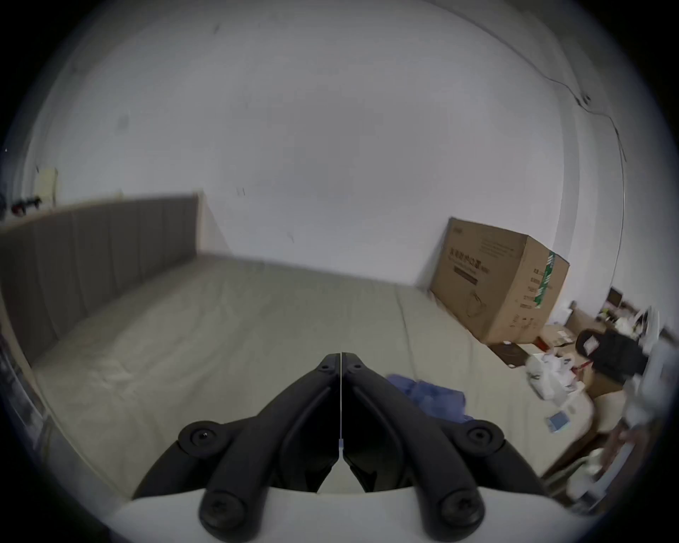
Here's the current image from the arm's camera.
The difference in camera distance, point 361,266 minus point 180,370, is 0.857 m.
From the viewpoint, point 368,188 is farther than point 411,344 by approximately 0.415 m.
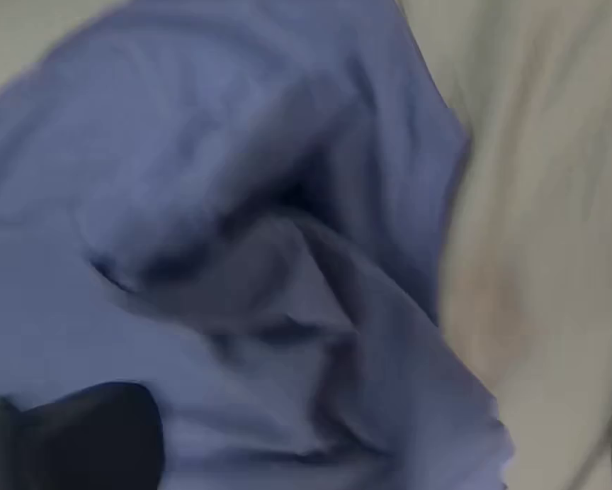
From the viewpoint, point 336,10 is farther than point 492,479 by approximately 0.078 m.
